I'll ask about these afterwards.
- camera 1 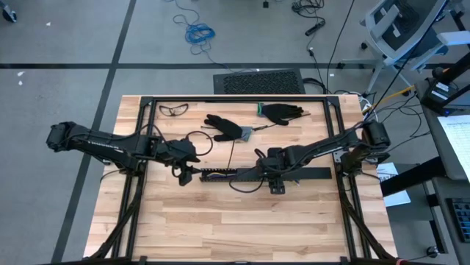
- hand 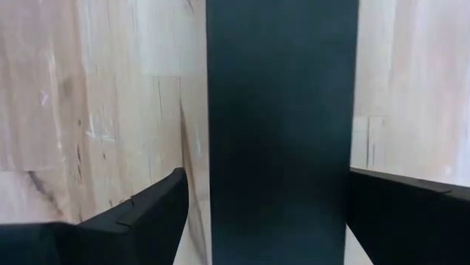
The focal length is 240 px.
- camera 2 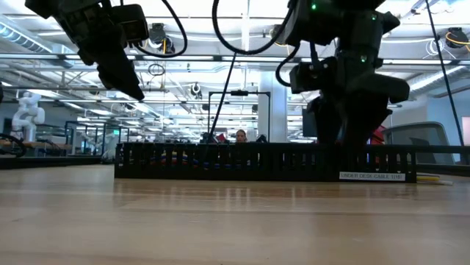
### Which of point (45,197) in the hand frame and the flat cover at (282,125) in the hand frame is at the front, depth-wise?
flat cover at (282,125) in the hand frame

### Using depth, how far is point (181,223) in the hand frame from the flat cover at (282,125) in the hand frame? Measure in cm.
5.3

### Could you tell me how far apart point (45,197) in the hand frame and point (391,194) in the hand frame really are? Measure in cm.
16.7

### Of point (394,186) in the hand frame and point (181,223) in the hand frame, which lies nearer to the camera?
point (394,186) in the hand frame

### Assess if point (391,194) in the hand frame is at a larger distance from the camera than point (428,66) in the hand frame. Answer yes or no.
no

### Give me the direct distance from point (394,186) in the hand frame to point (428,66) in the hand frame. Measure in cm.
10.1

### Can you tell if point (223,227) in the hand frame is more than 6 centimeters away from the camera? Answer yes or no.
yes

